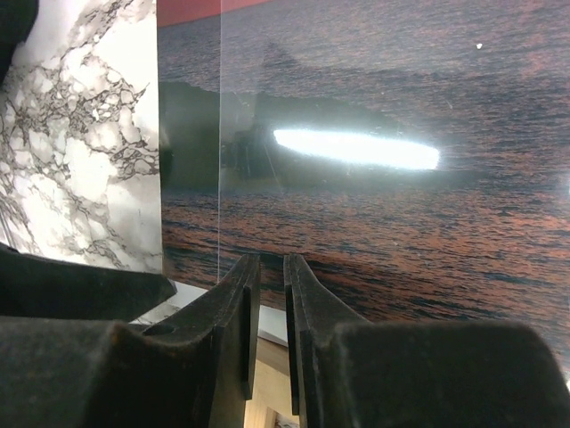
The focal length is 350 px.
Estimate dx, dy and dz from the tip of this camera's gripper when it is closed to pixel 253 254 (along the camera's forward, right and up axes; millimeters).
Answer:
(11, -9, 2)

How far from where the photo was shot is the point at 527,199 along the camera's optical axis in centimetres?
10.7

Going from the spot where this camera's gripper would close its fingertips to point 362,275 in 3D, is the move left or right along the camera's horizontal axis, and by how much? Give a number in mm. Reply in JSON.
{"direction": "right", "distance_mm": 36}

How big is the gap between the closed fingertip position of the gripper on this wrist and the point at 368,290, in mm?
41

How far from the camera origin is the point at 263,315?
166mm

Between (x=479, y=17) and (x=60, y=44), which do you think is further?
(x=60, y=44)

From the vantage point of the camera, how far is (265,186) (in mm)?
158

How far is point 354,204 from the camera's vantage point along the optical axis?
137 millimetres

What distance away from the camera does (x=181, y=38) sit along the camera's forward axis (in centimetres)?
17.9

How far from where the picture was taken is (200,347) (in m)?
0.06

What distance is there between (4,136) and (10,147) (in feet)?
0.04

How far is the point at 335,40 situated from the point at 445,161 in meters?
0.06

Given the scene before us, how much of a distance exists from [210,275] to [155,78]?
11.5 centimetres

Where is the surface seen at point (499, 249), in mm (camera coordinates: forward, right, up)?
(112, 69, -11)

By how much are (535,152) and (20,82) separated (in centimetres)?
35.4

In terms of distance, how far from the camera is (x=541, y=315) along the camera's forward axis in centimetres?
10.8

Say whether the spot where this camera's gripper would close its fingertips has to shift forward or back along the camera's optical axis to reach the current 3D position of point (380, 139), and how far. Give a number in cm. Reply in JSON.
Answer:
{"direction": "back", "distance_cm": 2.1}

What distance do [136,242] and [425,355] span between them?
0.724 feet

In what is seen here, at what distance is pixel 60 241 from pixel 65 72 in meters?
0.13

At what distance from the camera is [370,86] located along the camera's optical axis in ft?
0.42

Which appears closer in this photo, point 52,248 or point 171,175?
point 171,175

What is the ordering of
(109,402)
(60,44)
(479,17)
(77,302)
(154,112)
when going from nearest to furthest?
(109,402)
(479,17)
(77,302)
(154,112)
(60,44)

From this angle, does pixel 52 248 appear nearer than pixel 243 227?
No

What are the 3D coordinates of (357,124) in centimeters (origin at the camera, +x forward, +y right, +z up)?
(13.3, 2.7, 3.5)

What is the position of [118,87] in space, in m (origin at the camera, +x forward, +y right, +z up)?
(0.215, -0.105, 0.079)

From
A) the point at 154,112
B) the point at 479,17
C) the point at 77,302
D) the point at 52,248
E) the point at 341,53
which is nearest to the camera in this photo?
the point at 479,17

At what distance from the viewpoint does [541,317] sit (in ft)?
0.35
